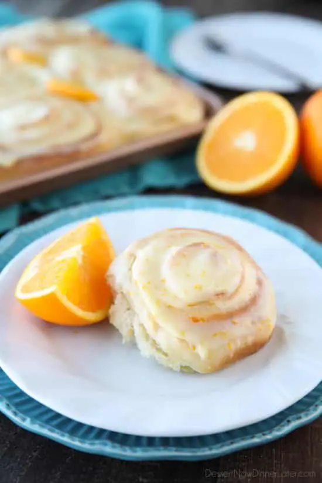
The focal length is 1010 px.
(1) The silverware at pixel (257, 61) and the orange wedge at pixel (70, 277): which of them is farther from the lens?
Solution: The silverware
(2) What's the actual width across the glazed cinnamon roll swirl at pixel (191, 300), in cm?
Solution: Around 9.3 centimeters
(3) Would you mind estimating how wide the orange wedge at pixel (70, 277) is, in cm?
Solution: Around 4.9 centimeters
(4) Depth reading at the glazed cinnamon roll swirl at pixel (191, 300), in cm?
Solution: Around 53.0 centimeters
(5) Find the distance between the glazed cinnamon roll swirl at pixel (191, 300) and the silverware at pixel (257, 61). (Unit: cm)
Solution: Around 47.1 centimeters
